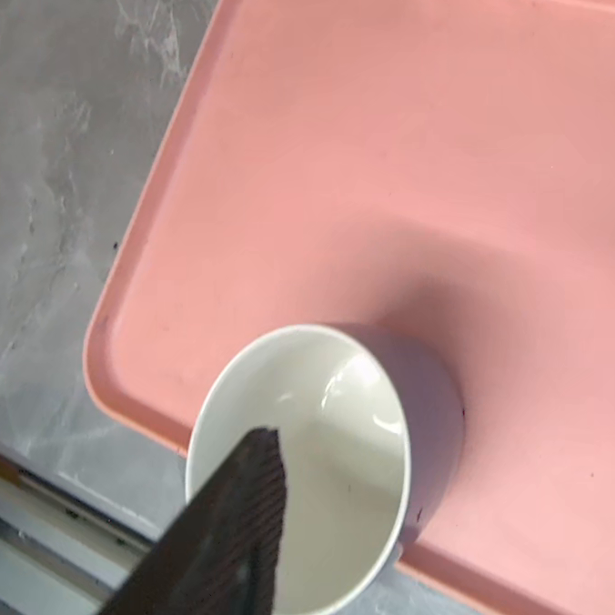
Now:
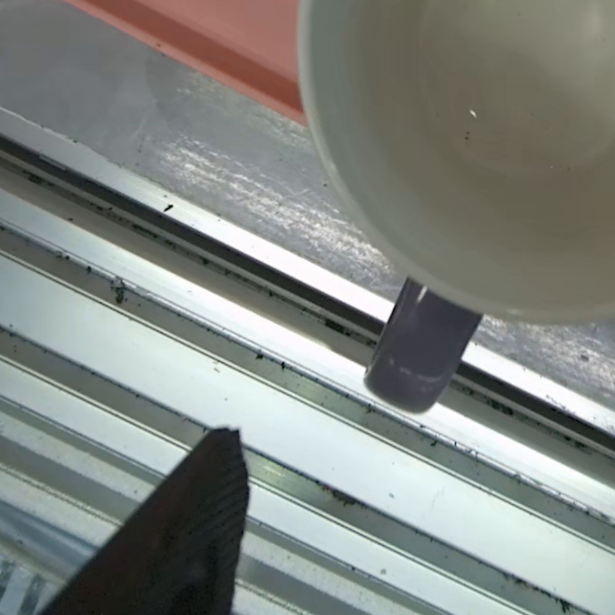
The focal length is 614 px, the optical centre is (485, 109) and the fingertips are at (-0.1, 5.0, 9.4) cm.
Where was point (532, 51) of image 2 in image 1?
[349, 427]
